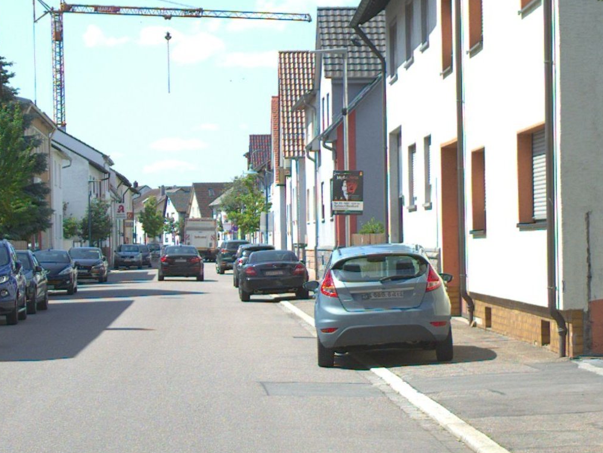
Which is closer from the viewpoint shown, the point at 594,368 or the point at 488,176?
the point at 594,368

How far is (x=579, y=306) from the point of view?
79.9ft

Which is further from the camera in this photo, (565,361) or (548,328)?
(548,328)

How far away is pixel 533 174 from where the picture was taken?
28.1 meters

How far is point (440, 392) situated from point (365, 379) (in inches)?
87.6

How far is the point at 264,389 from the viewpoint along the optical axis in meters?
21.3

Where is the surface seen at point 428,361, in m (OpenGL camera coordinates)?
(1.58, -1.66, -25.76)

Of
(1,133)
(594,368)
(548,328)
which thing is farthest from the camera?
(1,133)

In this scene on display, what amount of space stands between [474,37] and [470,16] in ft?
1.24

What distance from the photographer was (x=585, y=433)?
1624cm

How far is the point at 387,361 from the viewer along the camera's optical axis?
26133mm

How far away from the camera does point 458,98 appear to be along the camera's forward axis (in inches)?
1499

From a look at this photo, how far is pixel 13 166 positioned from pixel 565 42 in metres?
50.5

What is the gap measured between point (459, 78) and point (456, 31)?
0.87 metres

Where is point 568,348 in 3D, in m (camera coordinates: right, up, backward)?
(3.35, -1.52, -26.07)

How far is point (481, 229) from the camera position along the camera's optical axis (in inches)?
1337

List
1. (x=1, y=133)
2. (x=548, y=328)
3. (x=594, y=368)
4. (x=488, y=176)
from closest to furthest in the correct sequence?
1. (x=594, y=368)
2. (x=548, y=328)
3. (x=488, y=176)
4. (x=1, y=133)

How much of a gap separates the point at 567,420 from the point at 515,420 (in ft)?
1.41

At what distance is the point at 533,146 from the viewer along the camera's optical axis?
92.1 ft

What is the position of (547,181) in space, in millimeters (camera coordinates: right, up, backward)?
(3296, 600, -27795)

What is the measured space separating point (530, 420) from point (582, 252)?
22.4 feet

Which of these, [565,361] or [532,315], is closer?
[565,361]

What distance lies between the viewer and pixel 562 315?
26460mm
